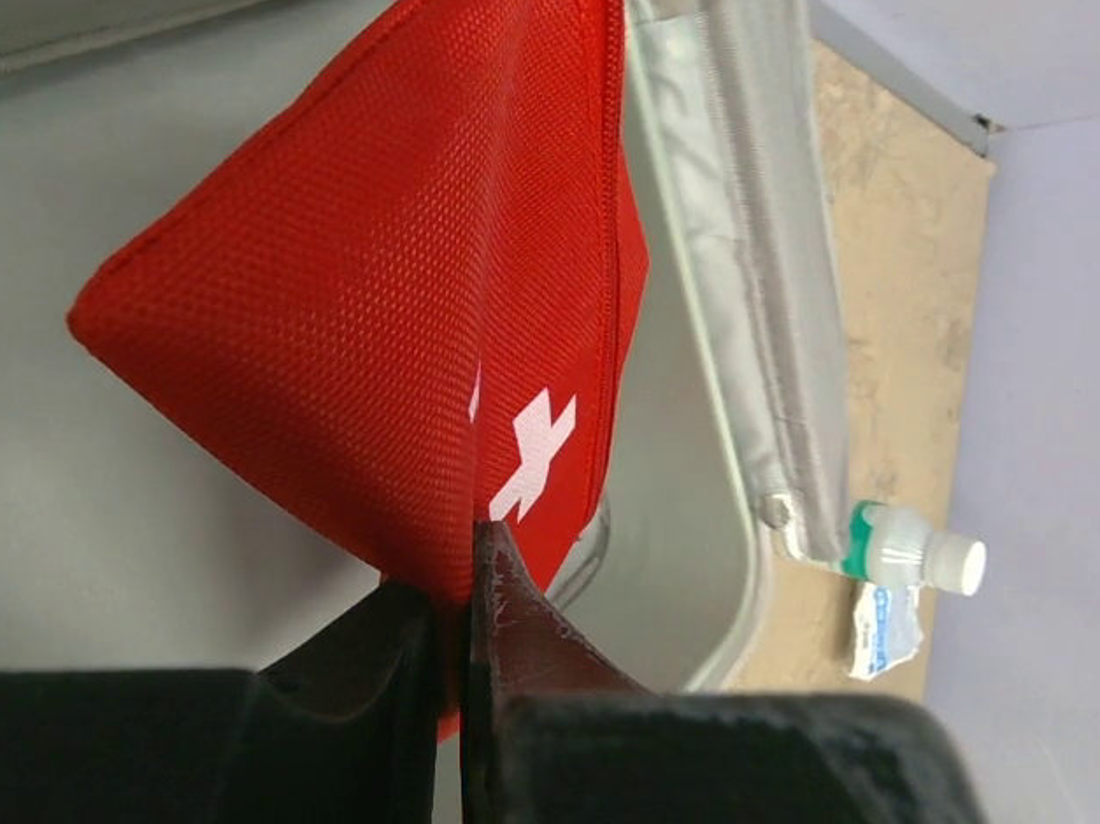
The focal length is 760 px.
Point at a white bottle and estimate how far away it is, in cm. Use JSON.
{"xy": [909, 553], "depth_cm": 38.5}
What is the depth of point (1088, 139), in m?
0.606
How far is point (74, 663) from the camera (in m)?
0.193
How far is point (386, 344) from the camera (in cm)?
9.4
